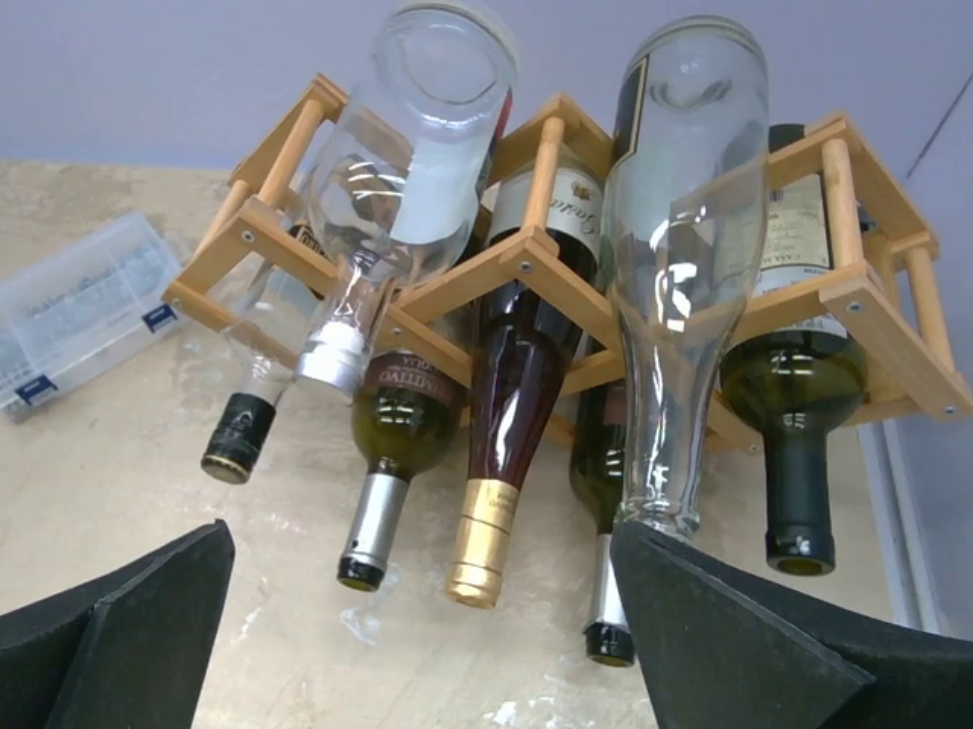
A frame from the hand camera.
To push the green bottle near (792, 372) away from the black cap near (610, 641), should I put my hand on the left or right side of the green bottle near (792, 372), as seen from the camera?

left

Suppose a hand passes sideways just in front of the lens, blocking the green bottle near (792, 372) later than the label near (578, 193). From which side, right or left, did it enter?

left

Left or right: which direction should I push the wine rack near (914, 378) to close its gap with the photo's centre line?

left

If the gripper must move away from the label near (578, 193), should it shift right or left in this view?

left

